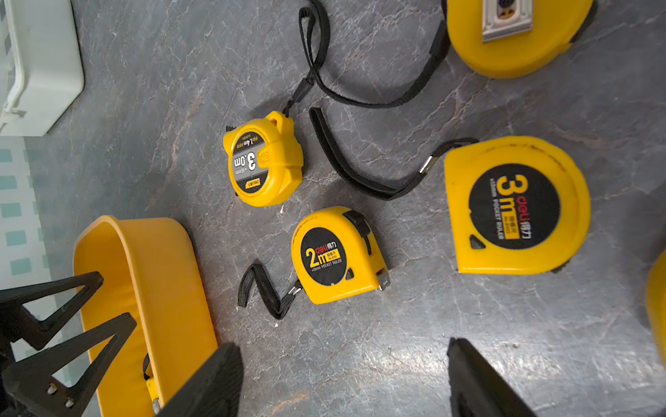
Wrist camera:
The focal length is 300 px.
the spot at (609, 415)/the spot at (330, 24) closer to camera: spot at (609, 415)
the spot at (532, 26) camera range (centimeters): 11.7
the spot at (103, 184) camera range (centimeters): 45.1
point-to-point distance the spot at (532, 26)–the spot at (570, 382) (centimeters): 15.4
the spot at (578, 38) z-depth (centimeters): 12.4
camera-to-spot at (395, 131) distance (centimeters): 18.0
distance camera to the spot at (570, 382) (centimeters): 14.3
